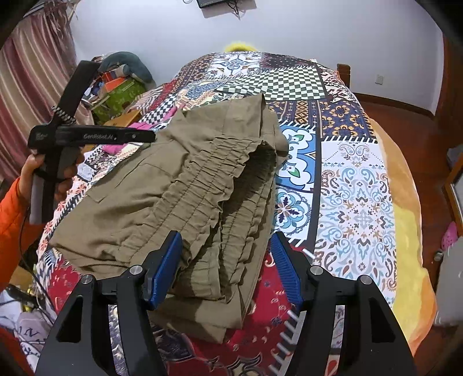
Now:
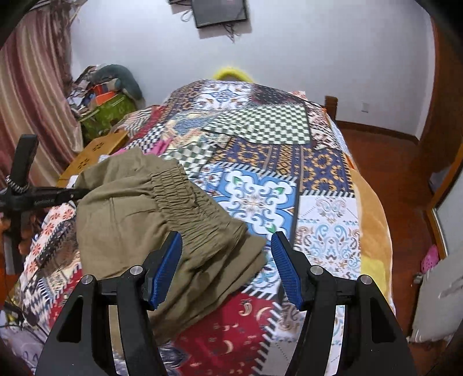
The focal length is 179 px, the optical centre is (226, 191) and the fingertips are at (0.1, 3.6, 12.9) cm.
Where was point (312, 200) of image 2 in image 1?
[334, 144]
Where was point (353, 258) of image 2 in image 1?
[385, 202]
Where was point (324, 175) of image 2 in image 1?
[344, 123]
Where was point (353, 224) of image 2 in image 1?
[379, 168]
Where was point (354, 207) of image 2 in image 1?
[378, 152]
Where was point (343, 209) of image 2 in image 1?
[367, 153]
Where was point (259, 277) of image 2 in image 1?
[285, 221]
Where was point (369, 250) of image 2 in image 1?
[399, 198]
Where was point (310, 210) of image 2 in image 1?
[333, 154]
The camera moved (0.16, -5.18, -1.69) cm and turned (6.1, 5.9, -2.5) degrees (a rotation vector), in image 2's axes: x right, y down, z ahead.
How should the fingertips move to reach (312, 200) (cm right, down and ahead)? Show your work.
Same point in image 1: (334, 144)
Lens distortion: too large to triangulate
Depth by eye ≈ 26.3 cm
Right of the camera ≈ 13.8 cm
Down from the camera ≈ 1.4 cm
Offset = (right, down, depth) − fingertips = (13.8, 1.4, 26.3) − (0.1, 3.6, 12.9) = (13.7, -2.2, 13.4) cm
Between the fingers? no
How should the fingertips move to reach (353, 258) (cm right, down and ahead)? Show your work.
Same point in image 1: (385, 202)
Lens distortion: too large to triangulate
Depth by eye ≈ 18.0 cm
Right of the camera ≈ 16.8 cm
Down from the camera ≈ 8.9 cm
Offset = (right, down, depth) − fingertips = (16.8, 8.9, 18.0) − (0.1, 3.6, 12.9) = (16.7, 5.3, 5.1) cm
Between the fingers? no
